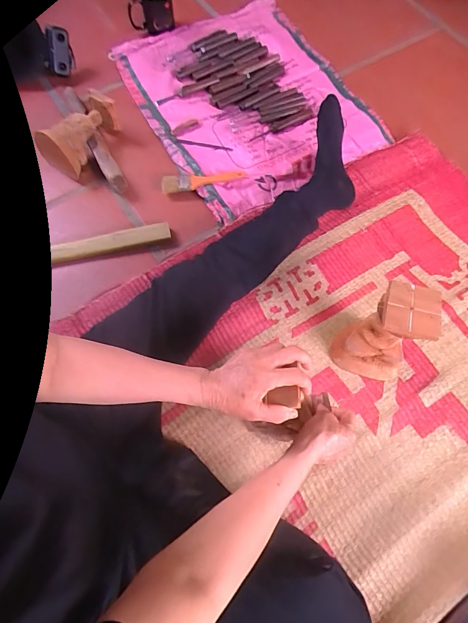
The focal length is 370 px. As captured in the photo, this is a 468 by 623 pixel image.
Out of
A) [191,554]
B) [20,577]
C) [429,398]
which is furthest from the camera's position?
[429,398]

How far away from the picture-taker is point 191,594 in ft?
1.056

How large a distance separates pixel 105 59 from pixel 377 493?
1.061 metres

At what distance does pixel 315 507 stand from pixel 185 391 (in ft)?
1.041

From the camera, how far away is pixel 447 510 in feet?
1.894

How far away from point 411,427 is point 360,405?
91 mm

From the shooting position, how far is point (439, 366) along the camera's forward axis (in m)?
0.663

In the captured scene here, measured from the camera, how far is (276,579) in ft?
1.426

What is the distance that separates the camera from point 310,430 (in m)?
0.500

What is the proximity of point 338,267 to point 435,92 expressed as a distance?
1.876ft

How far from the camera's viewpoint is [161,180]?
0.761m

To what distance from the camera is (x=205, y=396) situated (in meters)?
0.456

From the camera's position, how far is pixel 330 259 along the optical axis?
2.375ft

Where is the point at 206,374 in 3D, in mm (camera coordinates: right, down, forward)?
(-36, 82, 476)

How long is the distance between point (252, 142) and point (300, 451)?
25.28 inches

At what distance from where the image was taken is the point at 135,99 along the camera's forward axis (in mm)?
836

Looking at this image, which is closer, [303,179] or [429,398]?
[429,398]

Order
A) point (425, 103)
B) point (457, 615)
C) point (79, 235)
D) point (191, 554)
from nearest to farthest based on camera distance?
1. point (191, 554)
2. point (457, 615)
3. point (79, 235)
4. point (425, 103)

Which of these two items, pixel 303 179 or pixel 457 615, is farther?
pixel 303 179

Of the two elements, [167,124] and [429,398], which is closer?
[429,398]

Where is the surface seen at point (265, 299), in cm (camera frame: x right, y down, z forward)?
(6.0, -2.2, 69.5)

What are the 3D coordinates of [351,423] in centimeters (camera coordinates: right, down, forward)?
(16.9, 16.0, 52.6)

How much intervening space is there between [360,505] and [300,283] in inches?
15.37
